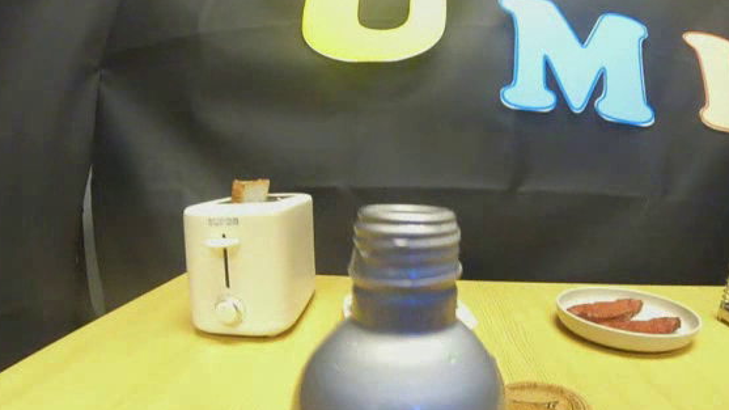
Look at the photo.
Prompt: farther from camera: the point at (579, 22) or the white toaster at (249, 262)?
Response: point at (579, 22)

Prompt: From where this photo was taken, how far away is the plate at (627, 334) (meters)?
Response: 0.364

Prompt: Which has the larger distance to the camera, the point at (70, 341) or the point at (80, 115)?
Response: point at (80, 115)

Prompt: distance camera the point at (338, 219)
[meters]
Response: 0.749

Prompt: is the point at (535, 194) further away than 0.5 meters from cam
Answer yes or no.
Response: yes

